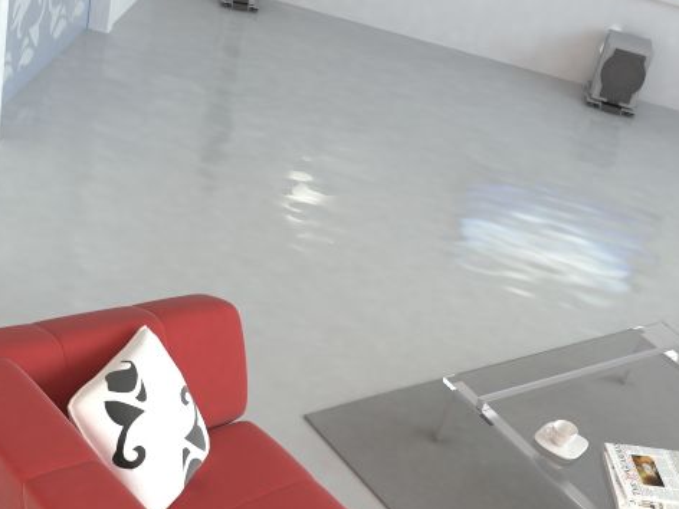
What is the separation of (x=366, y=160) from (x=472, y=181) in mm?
527

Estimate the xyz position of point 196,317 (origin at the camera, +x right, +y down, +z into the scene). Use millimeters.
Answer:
(-388, 171, 3462)

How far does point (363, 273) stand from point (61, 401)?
2198 millimetres

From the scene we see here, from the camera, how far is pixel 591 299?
5446 millimetres

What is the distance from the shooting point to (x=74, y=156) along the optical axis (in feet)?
18.2

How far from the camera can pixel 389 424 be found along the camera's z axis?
171 inches

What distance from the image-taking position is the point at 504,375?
425 centimetres

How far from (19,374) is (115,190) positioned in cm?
243

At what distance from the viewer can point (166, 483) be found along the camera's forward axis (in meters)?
3.16

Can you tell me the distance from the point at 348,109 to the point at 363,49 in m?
0.90

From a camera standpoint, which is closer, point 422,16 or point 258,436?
point 258,436

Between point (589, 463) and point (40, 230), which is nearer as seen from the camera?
point (589, 463)

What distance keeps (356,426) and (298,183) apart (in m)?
1.75

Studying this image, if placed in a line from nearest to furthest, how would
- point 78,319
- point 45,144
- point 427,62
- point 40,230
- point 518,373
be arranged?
point 78,319
point 518,373
point 40,230
point 45,144
point 427,62

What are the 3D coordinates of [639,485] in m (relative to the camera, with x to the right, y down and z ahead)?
(0.91, 0.70, 3.84)

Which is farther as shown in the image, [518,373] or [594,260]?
[594,260]

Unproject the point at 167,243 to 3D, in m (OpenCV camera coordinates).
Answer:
(-0.68, -0.04, 5.09)

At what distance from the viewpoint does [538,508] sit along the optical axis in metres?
4.14

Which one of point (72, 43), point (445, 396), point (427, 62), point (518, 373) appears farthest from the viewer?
point (427, 62)

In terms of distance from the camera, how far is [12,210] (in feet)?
16.6

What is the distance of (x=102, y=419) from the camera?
119 inches

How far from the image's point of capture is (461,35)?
7.68 m

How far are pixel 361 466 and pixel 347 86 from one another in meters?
3.16
